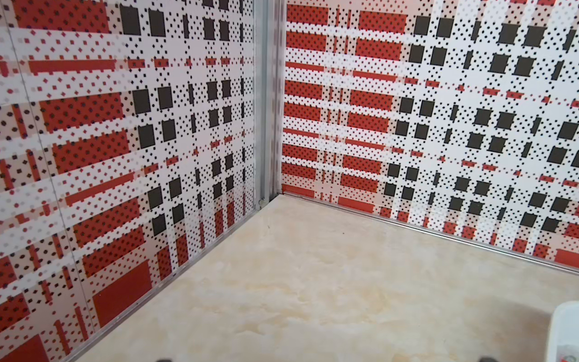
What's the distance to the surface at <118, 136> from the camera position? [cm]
It's 32.1 cm away.
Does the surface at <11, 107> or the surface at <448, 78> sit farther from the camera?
Farther: the surface at <448, 78>
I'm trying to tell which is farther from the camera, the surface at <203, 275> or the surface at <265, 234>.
It would be the surface at <265, 234>.
